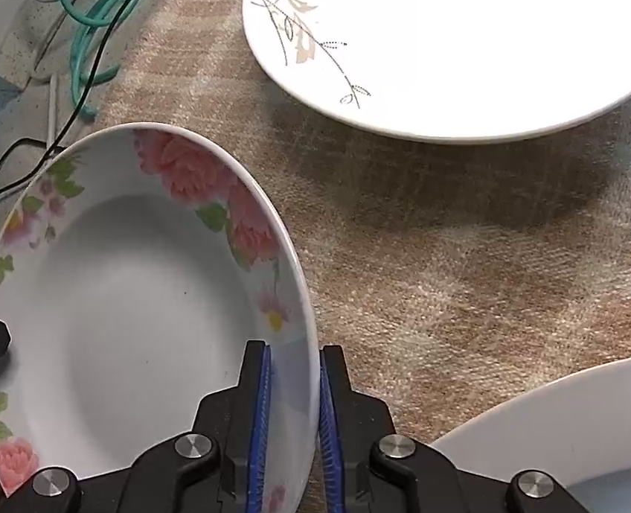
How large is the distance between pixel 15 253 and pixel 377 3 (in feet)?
0.65

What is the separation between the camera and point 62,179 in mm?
170

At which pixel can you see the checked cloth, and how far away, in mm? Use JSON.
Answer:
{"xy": [507, 254], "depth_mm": 133}

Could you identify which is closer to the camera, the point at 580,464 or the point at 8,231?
the point at 580,464

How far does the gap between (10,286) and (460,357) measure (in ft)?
0.63

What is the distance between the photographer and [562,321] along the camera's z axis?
0.403ft

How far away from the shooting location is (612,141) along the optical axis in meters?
0.12

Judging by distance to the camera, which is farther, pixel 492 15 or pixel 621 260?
pixel 492 15

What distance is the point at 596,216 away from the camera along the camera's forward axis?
4.84 inches

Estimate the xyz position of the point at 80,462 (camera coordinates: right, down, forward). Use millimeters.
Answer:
(-98, 89, 162)

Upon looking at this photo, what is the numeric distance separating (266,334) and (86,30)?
355 millimetres

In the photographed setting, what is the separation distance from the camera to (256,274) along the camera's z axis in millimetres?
133

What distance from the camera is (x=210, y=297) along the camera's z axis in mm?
155

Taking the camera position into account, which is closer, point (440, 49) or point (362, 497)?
point (362, 497)

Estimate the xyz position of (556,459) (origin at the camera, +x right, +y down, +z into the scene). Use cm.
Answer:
(6.1, 5.1, 9.6)

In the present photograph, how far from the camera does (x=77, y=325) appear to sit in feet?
0.60

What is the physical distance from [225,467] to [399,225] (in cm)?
9.9

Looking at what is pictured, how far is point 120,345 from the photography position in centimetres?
17.1
